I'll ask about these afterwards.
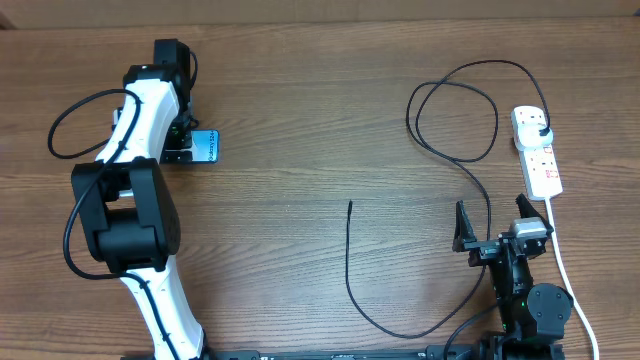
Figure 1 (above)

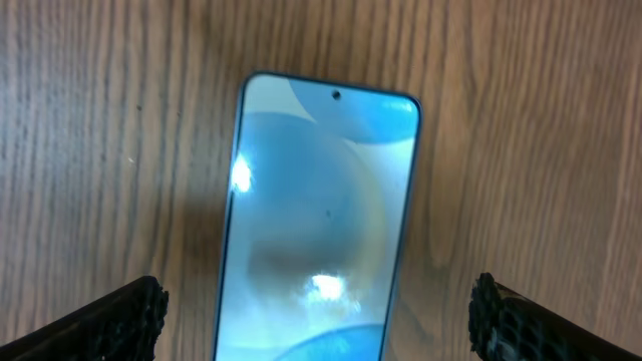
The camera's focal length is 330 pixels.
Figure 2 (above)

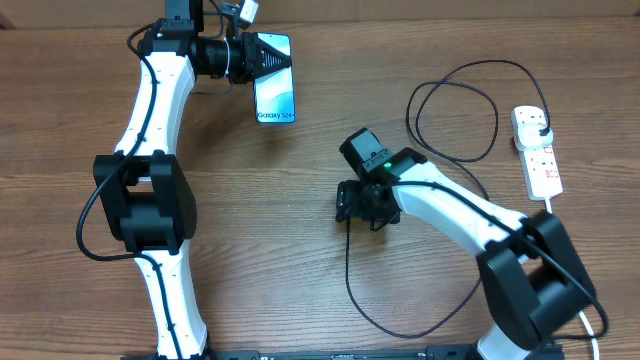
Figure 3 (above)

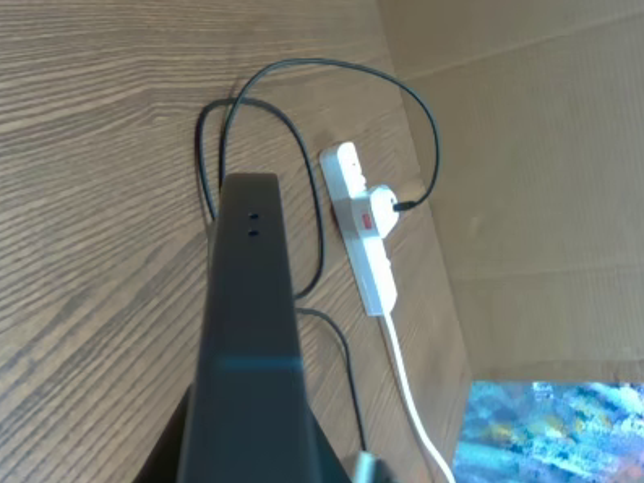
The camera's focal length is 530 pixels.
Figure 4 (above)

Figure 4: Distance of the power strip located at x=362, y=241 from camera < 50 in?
Yes
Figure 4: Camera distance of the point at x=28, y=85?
10.6 in
